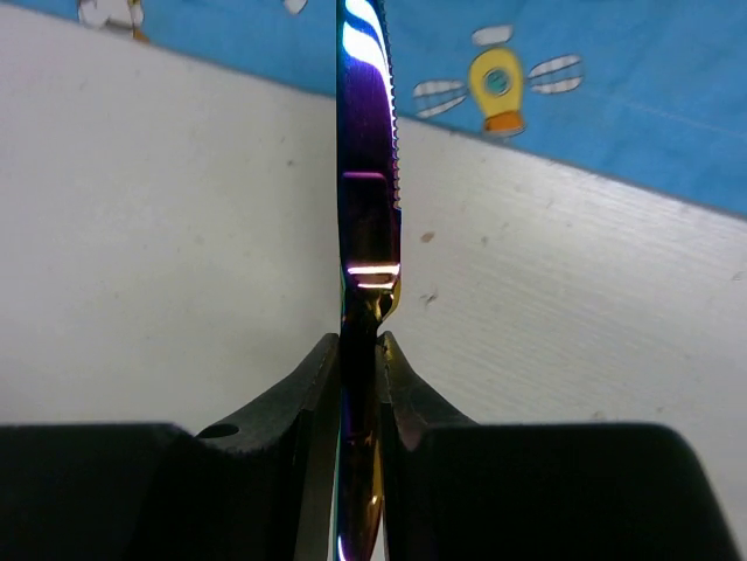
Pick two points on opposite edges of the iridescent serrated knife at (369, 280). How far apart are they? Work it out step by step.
Real size ≈ 1.7 cm
Endpoints: (342, 280), (398, 280)
Size in pixels = 398 - 342 = 56 px
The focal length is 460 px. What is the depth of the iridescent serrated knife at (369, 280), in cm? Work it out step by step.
Distance = focal length × real size / size in pixels = 460 × 1.7 / 56 = 14.0 cm
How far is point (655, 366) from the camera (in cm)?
19.6
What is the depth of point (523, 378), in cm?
20.3
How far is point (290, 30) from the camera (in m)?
0.20
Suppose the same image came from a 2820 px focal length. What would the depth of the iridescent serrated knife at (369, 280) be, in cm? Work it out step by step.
Distance = focal length × real size / size in pixels = 2820 × 1.7 / 56 = 85.6 cm
